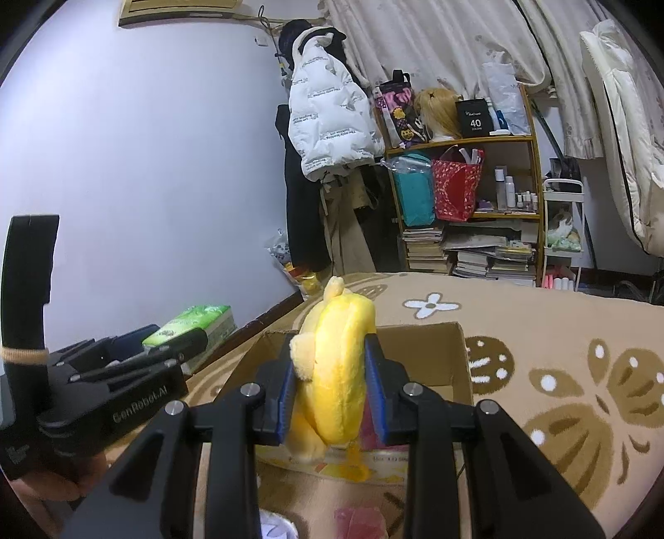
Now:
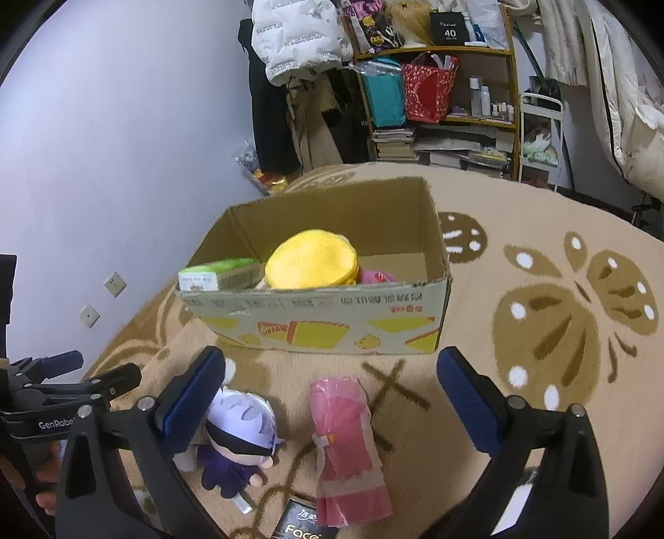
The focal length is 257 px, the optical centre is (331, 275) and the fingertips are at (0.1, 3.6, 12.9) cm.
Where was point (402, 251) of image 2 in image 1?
[432, 384]
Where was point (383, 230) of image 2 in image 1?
[415, 367]
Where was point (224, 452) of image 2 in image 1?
out of view
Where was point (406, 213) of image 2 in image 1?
[439, 353]
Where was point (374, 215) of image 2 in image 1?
[408, 354]
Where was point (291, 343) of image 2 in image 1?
[318, 472]
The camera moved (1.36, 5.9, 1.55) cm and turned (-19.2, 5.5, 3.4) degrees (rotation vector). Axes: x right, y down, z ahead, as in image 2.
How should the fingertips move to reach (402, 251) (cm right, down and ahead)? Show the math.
In image 1: (432, 384)
Lens distortion: too large to triangulate
Depth by eye ≈ 31.7 cm
Right of the camera ≈ 9.0 cm
Down from the camera ≈ -3.1 cm
Offset = (right, down, depth) - fingertips = (9.0, -3.1, 31.7) - (0.1, 3.6, 12.9) = (8.9, -6.7, 18.8) cm
Between the fingers? no
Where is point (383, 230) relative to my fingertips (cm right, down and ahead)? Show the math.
In image 1: (415, 367)
Lens distortion: too large to triangulate
Depth by eye ≈ 29.8 cm
Right of the camera ≈ 6.2 cm
Down from the camera ≈ -5.3 cm
Offset = (right, down, depth) - fingertips = (6.2, -5.3, 29.8) - (0.1, 3.6, 12.9) = (6.1, -8.9, 16.9) cm
Between the fingers? no
